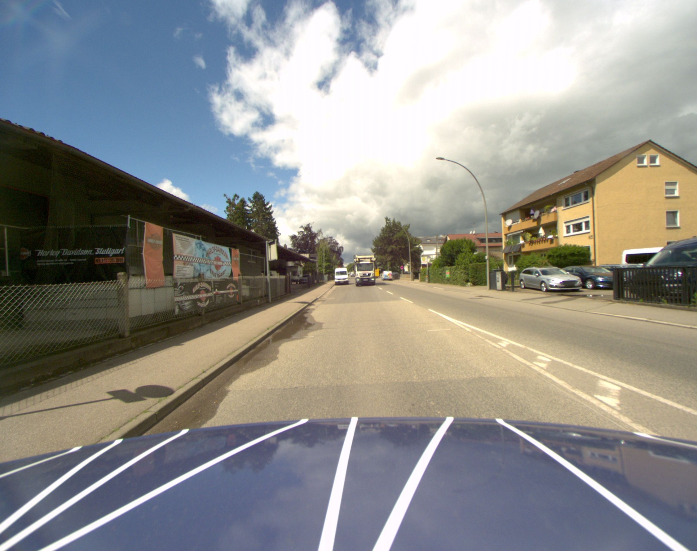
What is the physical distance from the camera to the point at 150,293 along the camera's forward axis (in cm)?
792

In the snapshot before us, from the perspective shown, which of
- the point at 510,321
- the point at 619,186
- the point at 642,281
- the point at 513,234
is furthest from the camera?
the point at 513,234

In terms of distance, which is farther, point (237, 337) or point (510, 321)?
point (510, 321)

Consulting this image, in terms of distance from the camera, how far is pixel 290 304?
1574 centimetres

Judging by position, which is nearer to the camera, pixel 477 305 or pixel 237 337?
pixel 237 337

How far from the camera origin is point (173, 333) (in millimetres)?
7085

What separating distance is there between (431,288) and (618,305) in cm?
1639

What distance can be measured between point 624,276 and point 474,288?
12.8 m

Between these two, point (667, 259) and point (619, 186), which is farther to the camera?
point (619, 186)

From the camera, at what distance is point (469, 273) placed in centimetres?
2507

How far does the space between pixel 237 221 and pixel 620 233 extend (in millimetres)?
67191

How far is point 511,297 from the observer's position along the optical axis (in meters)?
15.9

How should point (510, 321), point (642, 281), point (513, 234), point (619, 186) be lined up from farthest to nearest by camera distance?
point (513, 234), point (619, 186), point (642, 281), point (510, 321)

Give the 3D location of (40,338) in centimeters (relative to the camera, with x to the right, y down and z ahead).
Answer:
(-722, 148, 680)

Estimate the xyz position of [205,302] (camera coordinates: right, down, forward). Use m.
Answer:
(-4.30, 0.81, 8.58)

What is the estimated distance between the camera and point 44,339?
6762mm

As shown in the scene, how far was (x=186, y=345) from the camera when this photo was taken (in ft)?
21.8

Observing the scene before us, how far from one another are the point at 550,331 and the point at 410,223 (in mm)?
51433

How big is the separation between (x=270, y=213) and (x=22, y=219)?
63988 millimetres

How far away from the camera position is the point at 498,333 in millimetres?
7234

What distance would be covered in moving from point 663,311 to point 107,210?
810 inches

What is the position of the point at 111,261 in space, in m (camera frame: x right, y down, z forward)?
(-5.71, -0.33, 6.94)

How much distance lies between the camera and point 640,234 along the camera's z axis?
966 inches
